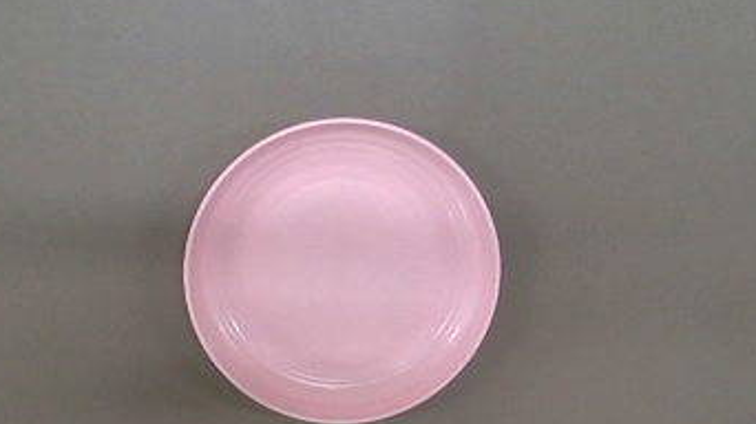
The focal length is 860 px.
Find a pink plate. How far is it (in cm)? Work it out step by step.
Pixel: (343, 241)
Opposite edges: (184, 271), (498, 271)
Size in pixels = 498 - 184 = 314 px
True size ≈ 19.8 cm
Depth = focal length * true size / size in pixels = 860 * 19.8 / 314 = 54.2 cm
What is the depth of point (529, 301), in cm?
56.9
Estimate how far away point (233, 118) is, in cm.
52.7
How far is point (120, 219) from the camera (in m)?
0.546
